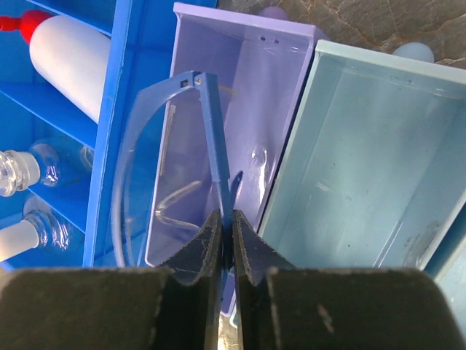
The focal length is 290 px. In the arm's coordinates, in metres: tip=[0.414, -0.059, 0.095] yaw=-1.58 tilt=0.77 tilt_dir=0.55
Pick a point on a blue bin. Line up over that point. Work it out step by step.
Blue bin: at (141, 27)
Where the gripper would land: (275, 181)
Error right in the image ≈ -0.055 m
Error up in the image ≈ 0.098 m
Image right, in the arm's axes = (cos(yaw), sin(yaw)) = (cos(-1.58), sin(-1.58)) = (-0.009, -1.000)
Image up, in the arm's axes = (-sin(yaw), cos(yaw)) = (1.000, -0.009)
Move = error right · image right + error up · image up = -0.055 · (-0.009, -1.000) + 0.098 · (1.000, -0.009) = (0.098, 0.054) m
Goal = tip + move = (0.414, -0.059) + (0.098, 0.054) = (0.512, -0.005) m
Length of the move = √(0.098² + 0.054²) = 0.112 m
Already lined up (within 0.02 m)? 0.112 ≥ 0.02, so no
